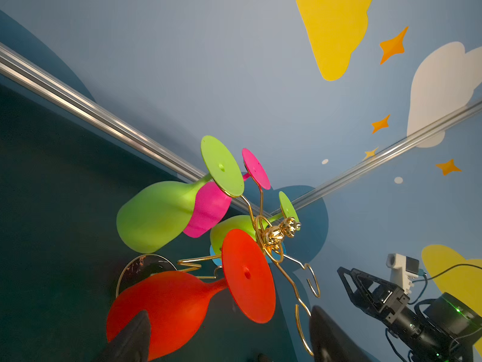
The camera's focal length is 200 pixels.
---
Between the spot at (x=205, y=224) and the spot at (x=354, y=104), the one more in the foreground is the spot at (x=205, y=224).
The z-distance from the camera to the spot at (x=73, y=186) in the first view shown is 0.36 m.
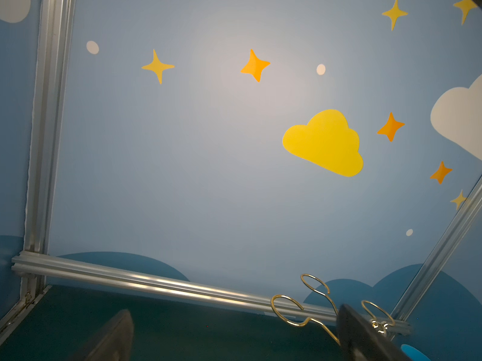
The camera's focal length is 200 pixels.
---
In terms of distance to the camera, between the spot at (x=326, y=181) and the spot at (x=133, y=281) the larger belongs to the spot at (x=326, y=181).
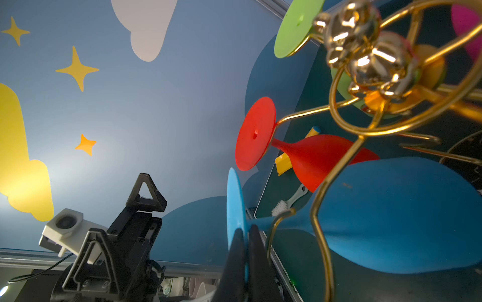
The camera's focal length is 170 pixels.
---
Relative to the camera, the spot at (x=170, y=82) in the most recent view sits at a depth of 0.57 m.
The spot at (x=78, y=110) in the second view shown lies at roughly 0.42 m from the camera.
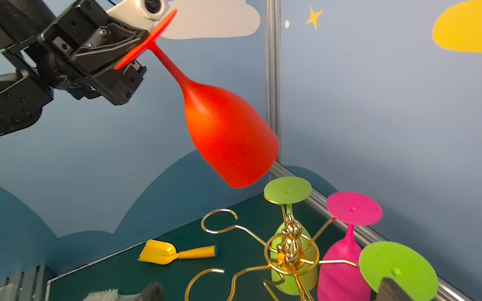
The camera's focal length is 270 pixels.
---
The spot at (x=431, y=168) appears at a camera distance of 0.50 m.
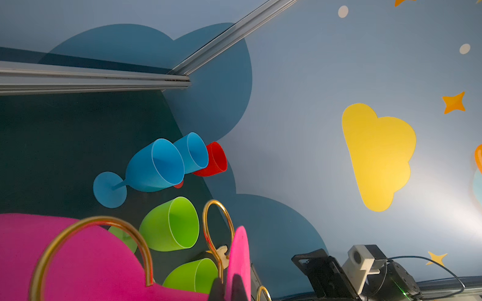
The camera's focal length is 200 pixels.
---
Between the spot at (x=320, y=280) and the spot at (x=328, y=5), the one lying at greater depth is the spot at (x=328, y=5).
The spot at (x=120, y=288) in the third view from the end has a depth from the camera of 0.20 m.
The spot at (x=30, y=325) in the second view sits 0.36 m from the camera.
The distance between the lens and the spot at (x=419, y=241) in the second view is 0.71 m.
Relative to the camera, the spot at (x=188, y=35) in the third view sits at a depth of 0.56 m.
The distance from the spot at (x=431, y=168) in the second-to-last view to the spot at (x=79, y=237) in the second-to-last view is 0.90 m.
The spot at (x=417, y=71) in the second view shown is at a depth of 0.55 m.
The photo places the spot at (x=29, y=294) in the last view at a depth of 0.08 m.
